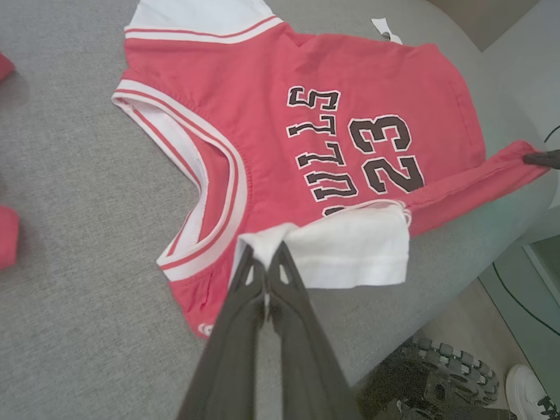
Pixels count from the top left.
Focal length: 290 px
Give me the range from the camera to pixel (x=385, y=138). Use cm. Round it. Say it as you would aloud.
thirty-two centimetres
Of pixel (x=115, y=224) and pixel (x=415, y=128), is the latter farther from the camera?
yes
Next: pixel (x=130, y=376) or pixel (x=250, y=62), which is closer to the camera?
pixel (x=130, y=376)
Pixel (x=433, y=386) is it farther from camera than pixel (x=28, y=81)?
yes
